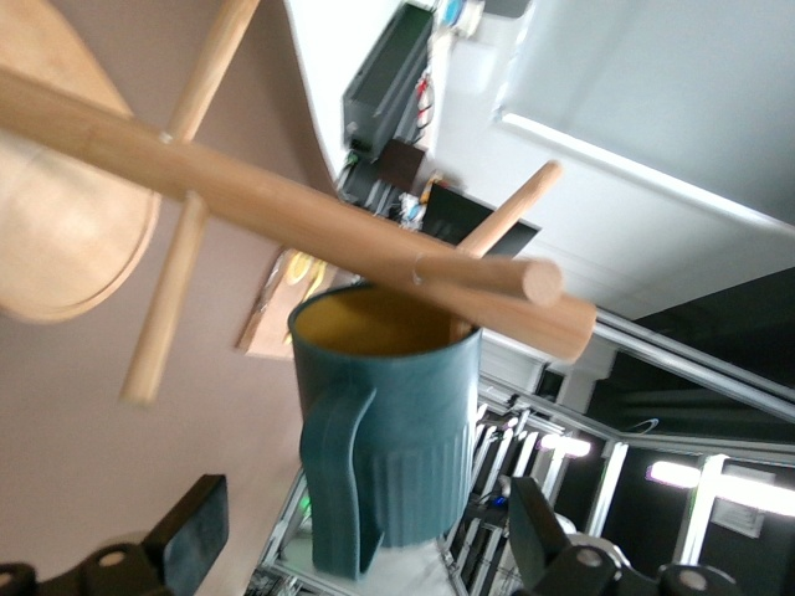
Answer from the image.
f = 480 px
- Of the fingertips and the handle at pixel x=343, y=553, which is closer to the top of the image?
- The fingertips
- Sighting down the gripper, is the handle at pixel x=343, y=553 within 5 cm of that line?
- Yes
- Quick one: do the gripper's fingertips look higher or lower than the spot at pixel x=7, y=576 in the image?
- Higher
